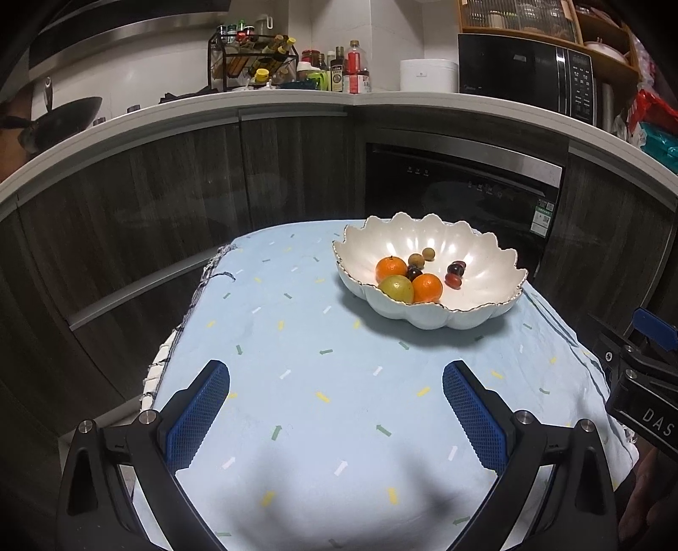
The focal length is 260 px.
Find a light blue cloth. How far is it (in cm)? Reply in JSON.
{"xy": [370, 460], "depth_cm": 18.4}
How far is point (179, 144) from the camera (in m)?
0.44
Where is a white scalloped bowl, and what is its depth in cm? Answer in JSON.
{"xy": [493, 280], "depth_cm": 36.2}
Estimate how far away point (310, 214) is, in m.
0.80
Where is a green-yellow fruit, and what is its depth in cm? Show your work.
Pixel: (398, 288)
Edge pixels: (380, 283), (413, 292)
Span in pixels = sqrt((413 - 380)**2 + (292 - 283)**2) = 34 px
Actual span ~ 4.3 cm
Distance = focal length * actual span / span in pixels = 260 * 4.3 / 34 = 32.9 cm
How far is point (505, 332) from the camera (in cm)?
29.6
